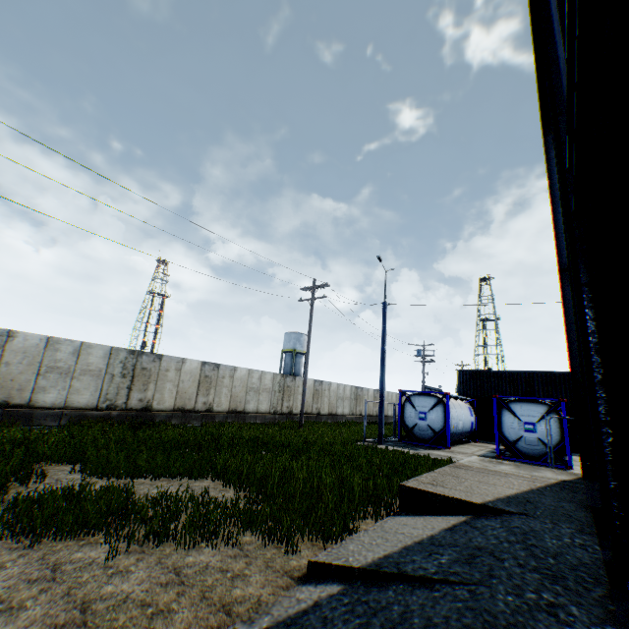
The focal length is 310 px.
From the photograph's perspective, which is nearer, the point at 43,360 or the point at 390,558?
the point at 390,558

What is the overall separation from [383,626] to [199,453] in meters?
9.12

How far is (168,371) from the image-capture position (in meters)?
17.1

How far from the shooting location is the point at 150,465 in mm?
7984

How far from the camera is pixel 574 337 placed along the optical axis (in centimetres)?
965

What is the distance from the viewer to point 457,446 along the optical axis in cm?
1875

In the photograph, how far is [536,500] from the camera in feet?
20.2

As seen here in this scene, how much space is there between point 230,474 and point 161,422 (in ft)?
36.0

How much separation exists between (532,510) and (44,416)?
16.6 meters

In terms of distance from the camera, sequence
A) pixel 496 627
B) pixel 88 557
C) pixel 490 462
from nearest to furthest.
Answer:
pixel 496 627
pixel 88 557
pixel 490 462

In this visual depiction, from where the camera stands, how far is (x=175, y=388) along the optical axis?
56.9 ft

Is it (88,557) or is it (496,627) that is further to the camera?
(88,557)

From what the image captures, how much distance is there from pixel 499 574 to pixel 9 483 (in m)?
8.08

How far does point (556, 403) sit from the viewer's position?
583 inches

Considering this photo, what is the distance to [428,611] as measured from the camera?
2.71 metres

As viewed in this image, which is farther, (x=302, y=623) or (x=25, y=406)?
(x=25, y=406)

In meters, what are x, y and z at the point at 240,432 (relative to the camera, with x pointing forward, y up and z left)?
(14.24, -5.36, 3.36)

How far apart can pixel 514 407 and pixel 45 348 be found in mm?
21696

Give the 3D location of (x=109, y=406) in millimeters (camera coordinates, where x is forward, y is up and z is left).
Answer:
(14750, -4310, 9611)

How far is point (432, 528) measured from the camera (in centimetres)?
497

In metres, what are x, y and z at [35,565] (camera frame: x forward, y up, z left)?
(3.80, -3.03, 3.37)

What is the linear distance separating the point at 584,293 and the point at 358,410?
3000 cm

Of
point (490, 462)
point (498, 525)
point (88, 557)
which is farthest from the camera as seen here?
point (490, 462)
